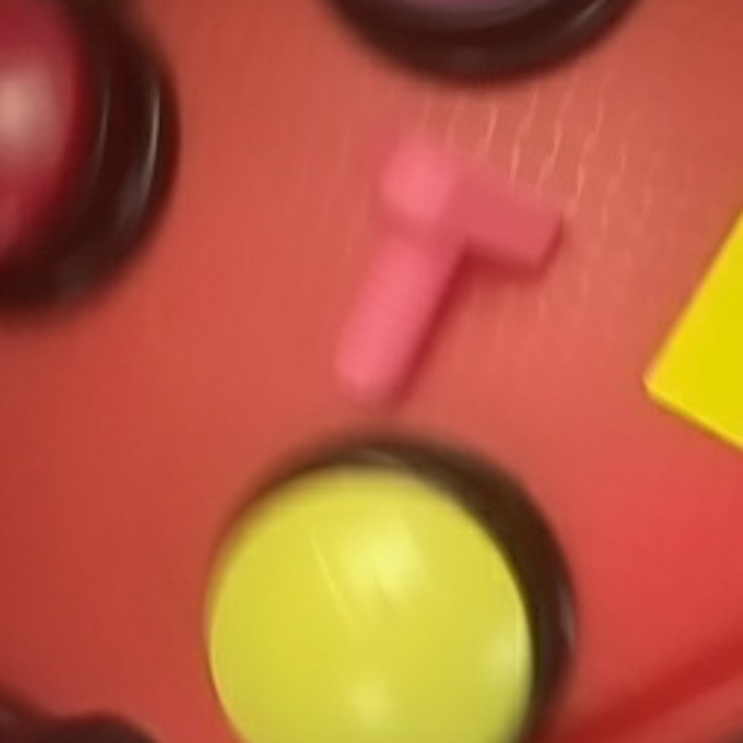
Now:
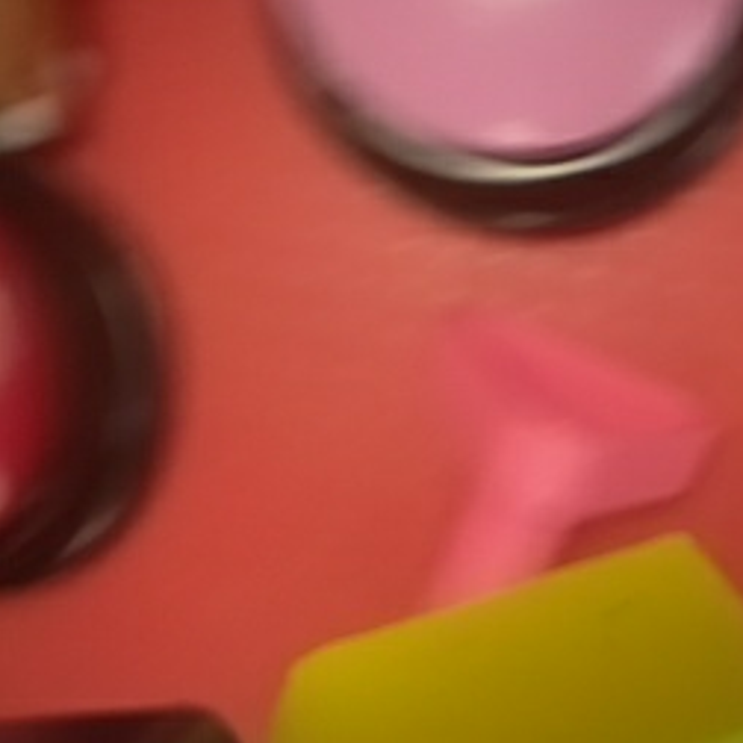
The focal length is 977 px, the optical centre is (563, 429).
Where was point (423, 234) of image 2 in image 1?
[382, 76]
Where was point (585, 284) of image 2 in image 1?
[495, 125]
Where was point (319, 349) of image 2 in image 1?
[295, 152]
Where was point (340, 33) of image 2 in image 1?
out of view
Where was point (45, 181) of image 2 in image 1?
[114, 4]
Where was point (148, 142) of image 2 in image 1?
out of view
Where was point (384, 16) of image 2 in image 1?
out of view
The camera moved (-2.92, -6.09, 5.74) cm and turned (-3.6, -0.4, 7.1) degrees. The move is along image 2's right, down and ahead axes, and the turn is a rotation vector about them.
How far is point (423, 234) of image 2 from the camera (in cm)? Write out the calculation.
Match in image 1: (382, 76)
Lens distortion: small
With the camera's turn undone = (382, 76) rotated by (3.6, 0.4, -7.1) degrees = (338, 31)
Disparity in y = 31 - 234 = -203 px
Pixels from centre = 31 - 429 = -398 px
Depth = (focal length * move down - pixels from centre * move ahead) / disparity = (977 * (-6.09) - (-398) * 5.74) / (-203) = (-5949.93 - (-2284.52)) / (-203) = -3665.41 / (-203) = 18.1 cm
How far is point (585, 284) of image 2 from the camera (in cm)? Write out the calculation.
Match in image 1: (495, 125)
Lens distortion: small
With the camera's turn undone = (495, 125) rotated by (3.6, 0.4, -7.1) degrees = (459, 67)
Disparity in y = 67 - 284 = -217 px
Pixels from centre = 67 - 429 = -362 px
Depth = (focal length * move down - pixels from centre * move ahead) / disparity = (977 * (-6.09) - (-362) * 5.74) / (-217) = (-5949.93 - (-2077.88)) / (-217) = -3872.05 / (-217) = 17.8 cm
